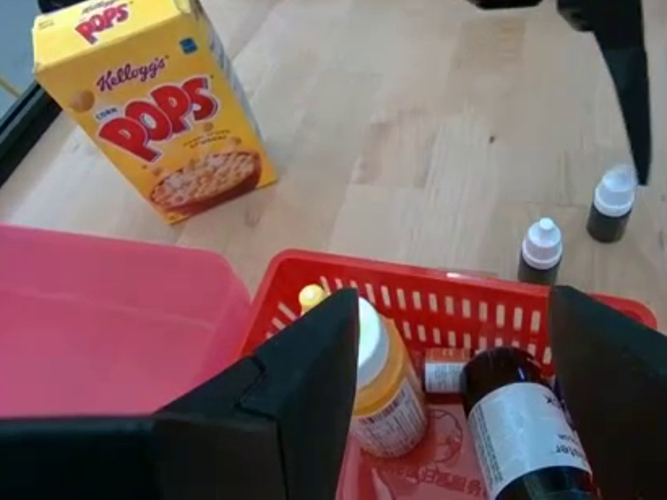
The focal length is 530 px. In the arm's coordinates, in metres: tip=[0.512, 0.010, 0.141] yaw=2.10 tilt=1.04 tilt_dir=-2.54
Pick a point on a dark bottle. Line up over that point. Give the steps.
Dark bottle: pixel (523, 434)
Spot straight below the gripper: (471, 470)
Error right in the image ≈ 0.019 m
Error up in the image ≈ -0.001 m
Image right, in the arm's axes = (cos(yaw), sin(yaw)) = (cos(2.10), sin(2.10)) = (-0.505, 0.863)
Image up, in the arm's axes = (-sin(yaw), cos(yaw)) = (-0.863, -0.505)
Move = error right × image right + error up × image up = 0.019 × (-0.505, 0.863) + (-0.001) × (-0.863, -0.505) = (-0.009, 0.017) m
Target = tip + move = (0.512, 0.010) + (-0.009, 0.017) = (0.503, 0.027) m
Distance to move = √((-0.009)² + 0.017²) = 0.019 m
Lined up already (within 0.02 m)? 0.019 < 0.02, so yes
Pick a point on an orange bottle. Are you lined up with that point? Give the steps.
Orange bottle: pixel (385, 392)
Spot straight below the gripper: (471, 470)
Error right in the image ≈ -0.024 m
Error up in the image ≈ 0.007 m
Image right, in the arm's axes = (cos(yaw), sin(yaw)) = (cos(2.10), sin(2.10)) = (-0.505, 0.863)
Image up, in the arm's axes = (-sin(yaw), cos(yaw)) = (-0.863, -0.505)
Move = error right × image right + error up × image up = -0.024 × (-0.505, 0.863) + 0.007 × (-0.863, -0.505) = (0.006, -0.024) m
Target = tip + move = (0.512, 0.010) + (0.006, -0.024) = (0.518, -0.014) m
Distance to move = √(0.006² + (-0.024)²) = 0.025 m
Lined up (within 0.02 m)? 0.025 ≥ 0.02, so no
